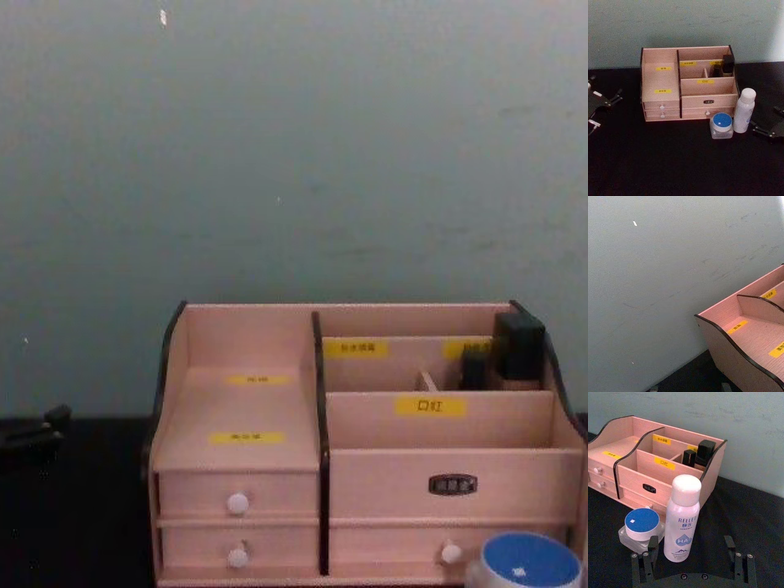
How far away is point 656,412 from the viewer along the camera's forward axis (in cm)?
50.7

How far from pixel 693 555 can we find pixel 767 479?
0.322 meters

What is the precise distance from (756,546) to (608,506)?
0.310m

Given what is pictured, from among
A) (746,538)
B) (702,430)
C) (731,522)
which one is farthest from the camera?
(702,430)

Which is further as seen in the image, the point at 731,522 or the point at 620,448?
the point at 620,448

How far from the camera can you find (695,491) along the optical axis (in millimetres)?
185

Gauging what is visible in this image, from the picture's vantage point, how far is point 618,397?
0.541 metres

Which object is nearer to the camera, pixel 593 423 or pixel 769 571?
pixel 769 571

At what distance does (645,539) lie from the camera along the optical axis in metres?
0.241

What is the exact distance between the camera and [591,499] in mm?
352

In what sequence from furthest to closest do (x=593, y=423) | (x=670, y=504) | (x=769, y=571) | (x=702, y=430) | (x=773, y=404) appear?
1. (x=593, y=423)
2. (x=702, y=430)
3. (x=773, y=404)
4. (x=769, y=571)
5. (x=670, y=504)

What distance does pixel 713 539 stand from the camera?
305 mm

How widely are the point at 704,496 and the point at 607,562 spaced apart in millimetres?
215

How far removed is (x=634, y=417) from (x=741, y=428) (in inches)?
11.55

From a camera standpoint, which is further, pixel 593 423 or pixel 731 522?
pixel 593 423

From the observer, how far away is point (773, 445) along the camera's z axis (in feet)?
1.355

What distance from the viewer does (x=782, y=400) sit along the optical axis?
36.2cm

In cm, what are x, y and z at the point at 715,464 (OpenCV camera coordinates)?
(6.1, -5.4, 33.5)

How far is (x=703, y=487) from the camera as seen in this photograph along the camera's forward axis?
12.37 inches

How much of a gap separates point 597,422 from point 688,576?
2.380 ft

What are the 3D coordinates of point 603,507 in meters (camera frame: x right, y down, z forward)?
(-0.175, 0.038, 0.338)

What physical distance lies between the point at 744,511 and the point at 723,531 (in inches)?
3.45

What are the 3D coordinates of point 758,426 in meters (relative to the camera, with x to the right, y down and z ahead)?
(0.184, -0.161, 0.407)
